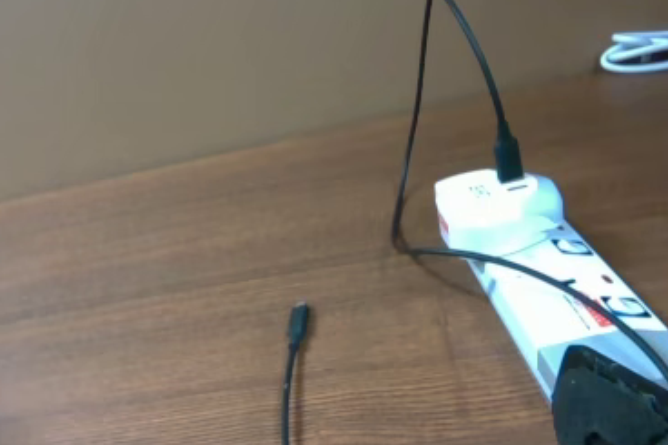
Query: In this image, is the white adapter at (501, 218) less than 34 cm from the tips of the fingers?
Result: Yep
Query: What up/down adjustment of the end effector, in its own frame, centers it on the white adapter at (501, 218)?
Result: Down by 9.9 cm
